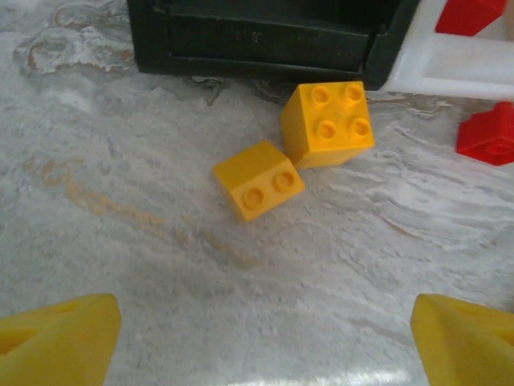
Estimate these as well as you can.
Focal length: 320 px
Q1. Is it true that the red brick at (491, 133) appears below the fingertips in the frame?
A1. No.

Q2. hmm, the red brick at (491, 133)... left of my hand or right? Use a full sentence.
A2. From the hand's current position, the red brick at (491, 133) is to the right.

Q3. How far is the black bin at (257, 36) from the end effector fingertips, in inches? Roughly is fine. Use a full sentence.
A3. The distance from the fingertips to the black bin at (257, 36) is 4 in.

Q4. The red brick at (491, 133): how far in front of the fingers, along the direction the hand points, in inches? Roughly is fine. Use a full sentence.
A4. The gripper's remaining advance to be level with the red brick at (491, 133) is 4 in.

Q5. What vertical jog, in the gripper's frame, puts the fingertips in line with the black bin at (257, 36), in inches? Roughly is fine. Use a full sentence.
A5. The up/down move of the end effector in its own frame that lines it up with the black bin at (257, 36) is 3 in up.

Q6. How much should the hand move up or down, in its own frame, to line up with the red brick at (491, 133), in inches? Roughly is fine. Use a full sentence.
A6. The up/down move of the end effector in its own frame that lines it up with the red brick at (491, 133) is 1 in up.

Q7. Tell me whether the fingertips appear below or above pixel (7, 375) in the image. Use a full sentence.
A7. The fingertips appear above pixel (7, 375) in the image.

